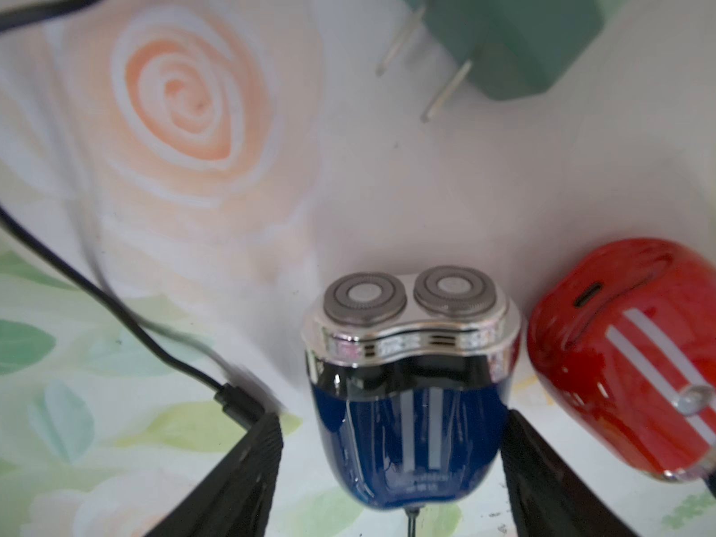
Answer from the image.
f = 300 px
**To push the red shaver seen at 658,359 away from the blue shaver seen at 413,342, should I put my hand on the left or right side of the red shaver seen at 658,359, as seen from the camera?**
left

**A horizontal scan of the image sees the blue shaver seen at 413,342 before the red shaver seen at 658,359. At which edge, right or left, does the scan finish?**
right

